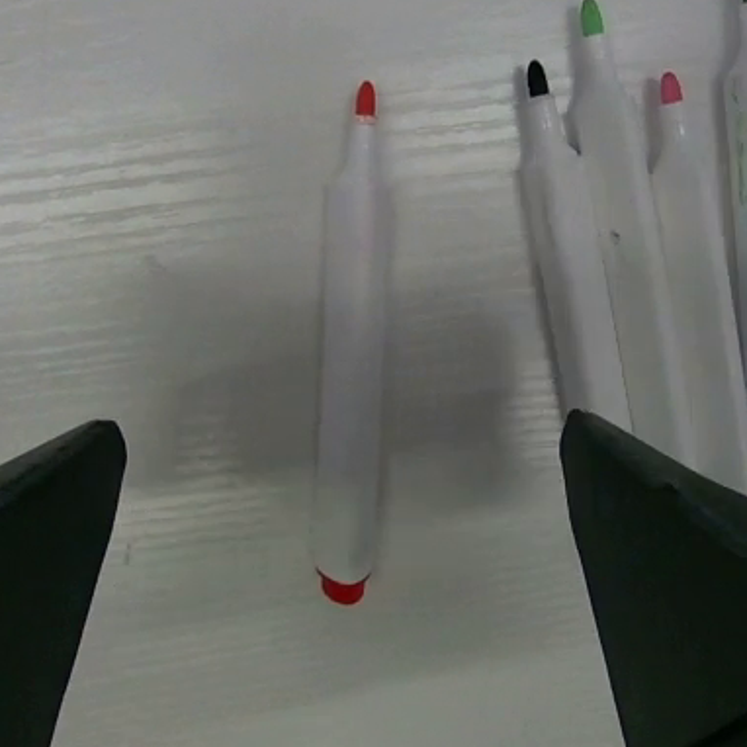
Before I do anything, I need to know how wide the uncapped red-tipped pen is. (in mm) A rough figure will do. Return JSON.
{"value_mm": 15}
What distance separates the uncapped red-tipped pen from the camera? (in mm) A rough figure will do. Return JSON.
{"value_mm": 170}
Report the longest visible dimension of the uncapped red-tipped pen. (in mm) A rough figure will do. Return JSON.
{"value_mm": 117}
